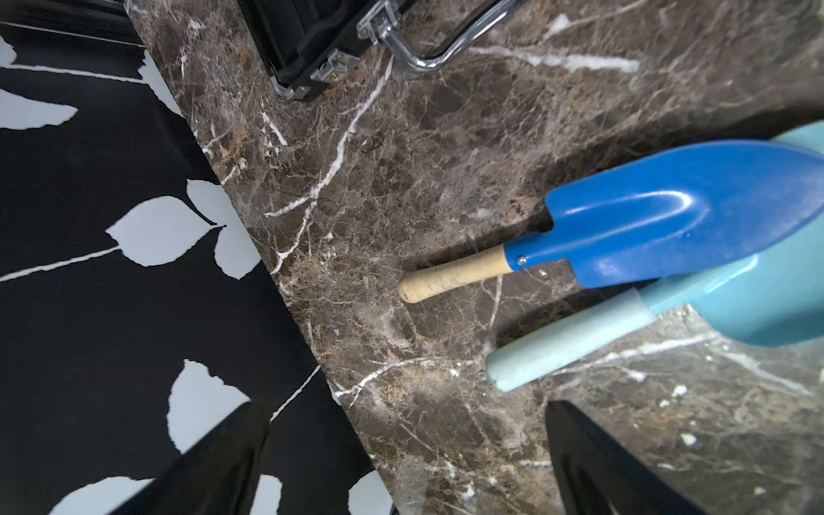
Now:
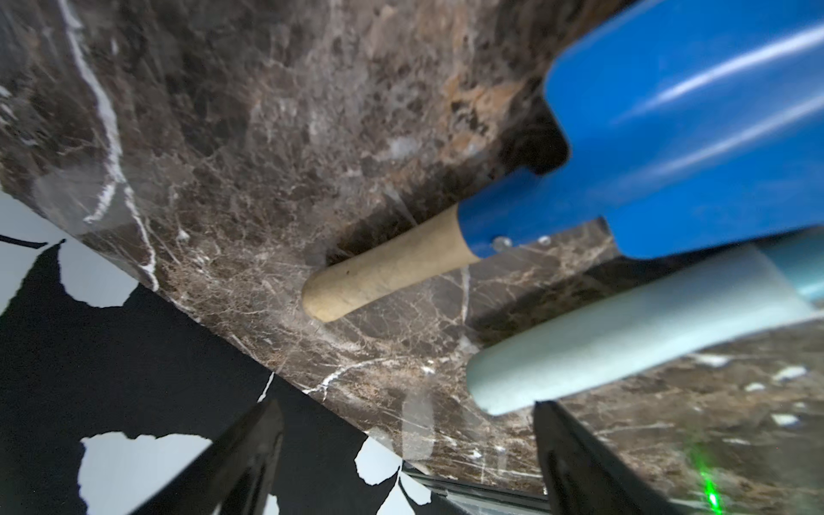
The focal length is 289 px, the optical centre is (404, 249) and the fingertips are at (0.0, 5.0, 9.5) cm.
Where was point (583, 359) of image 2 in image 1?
[556, 340]
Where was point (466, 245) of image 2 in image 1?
[506, 260]
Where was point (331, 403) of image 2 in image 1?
[355, 411]
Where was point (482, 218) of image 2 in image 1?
[515, 248]
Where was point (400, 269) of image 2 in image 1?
[468, 269]
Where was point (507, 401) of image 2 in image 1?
[510, 374]
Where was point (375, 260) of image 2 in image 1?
[454, 264]
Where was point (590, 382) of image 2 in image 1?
[558, 356]
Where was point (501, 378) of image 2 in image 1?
[509, 356]
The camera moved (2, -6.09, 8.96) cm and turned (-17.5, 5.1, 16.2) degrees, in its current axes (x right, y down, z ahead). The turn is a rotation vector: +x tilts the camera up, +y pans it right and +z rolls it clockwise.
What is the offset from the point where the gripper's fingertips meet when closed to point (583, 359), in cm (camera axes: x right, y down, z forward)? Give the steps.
Same point in image 1: (556, 340)
Lens distortion: small
Corrected for the turn = (556, 340) rotated by (17.5, -5.1, -16.2) degrees = (527, 209)
Shift in y = 209 - 359 = -150 px
Pixels from centre = 209 - 249 = -40 px
Depth = (focal length * move down - pixels from centre * move ahead) / shift = (289 * (-6.09) - (-40) * 8.96) / (-150) = (-1760.01 - (-358.4)) / (-150) = -1401.61 / (-150) = 9.3 cm
Right of the camera ≈ 5.8 cm
Down from the camera ≈ 3.3 cm
Offset = (right, down, depth) - fingertips = (5.8, 3.3, 9.3) - (0.0, 5.0, 9.5) = (5.8, -1.7, -0.2) cm
Between the fingers? no
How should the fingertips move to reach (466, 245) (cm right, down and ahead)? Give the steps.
Same point in image 1: (506, 260)
Lens distortion: small
Corrected for the turn = (506, 260) rotated by (17.5, -5.1, -16.2) degrees = (469, 145)
Shift in y = 145 - 245 = -100 px
Pixels from centre = 145 - 249 = -104 px
Depth = (focal length * move down - pixels from centre * move ahead) / shift = (289 * (-6.09) - (-104) * 8.96) / (-100) = (-1760.01 - (-931.84)) / (-100) = -828.17 / (-100) = 8.3 cm
Right of the camera = (x - centre x) * depth / focal length = (466 - 404) * 8.3 / 289 = 1.8 cm
Down from the camera = (y - centre y) * depth / focal length = (245 - 249) * 8.3 / 289 = -0.1 cm
Offset = (right, down, depth) - fingertips = (1.8, -0.1, 8.3) - (0.0, 5.0, 9.5) = (1.8, -5.1, -1.2) cm
Between the fingers? no
